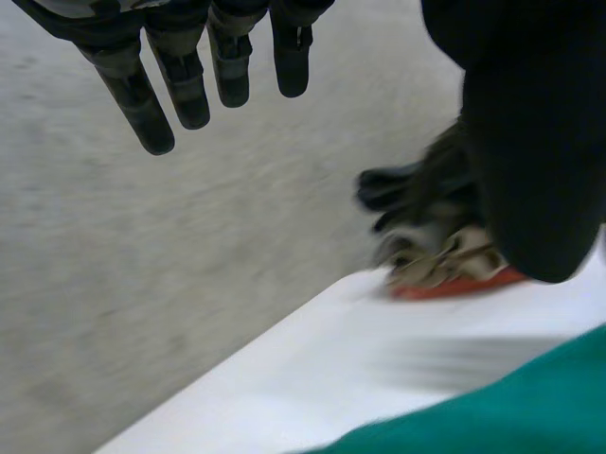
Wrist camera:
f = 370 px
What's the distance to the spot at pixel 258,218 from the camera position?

Around 78.5 centimeters

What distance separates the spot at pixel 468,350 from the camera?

Around 37.3 centimeters

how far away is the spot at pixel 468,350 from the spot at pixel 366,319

Around 20.6 centimeters

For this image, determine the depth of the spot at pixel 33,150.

Around 54.6 centimeters

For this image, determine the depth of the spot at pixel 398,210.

Around 52.3 centimeters

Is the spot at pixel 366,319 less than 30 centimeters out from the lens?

Nope

